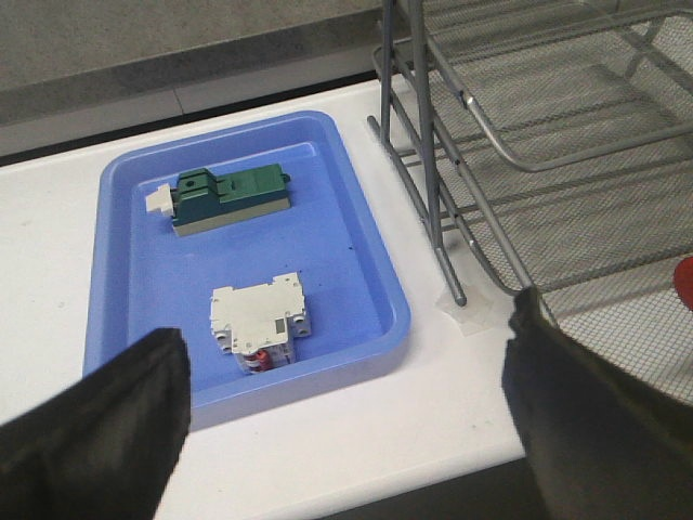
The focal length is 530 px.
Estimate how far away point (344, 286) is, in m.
0.476
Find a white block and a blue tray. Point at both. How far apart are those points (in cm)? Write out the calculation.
White block: pixel (261, 325), depth ≈ 41.6 cm
Blue tray: pixel (375, 244), depth ≈ 47.0 cm
Difference in the image plane ≈ 11.1 cm
Depth difference = 47.0 - 41.6 = 5.4 cm
Total distance = sqrt(difference in the image plane^2 + depth difference^2) = sqrt(11.1^2 + 5.4^2) = 12.3 cm
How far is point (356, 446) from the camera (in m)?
0.385
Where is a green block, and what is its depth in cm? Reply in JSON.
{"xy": [226, 198], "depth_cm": 52.5}
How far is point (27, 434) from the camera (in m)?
0.065
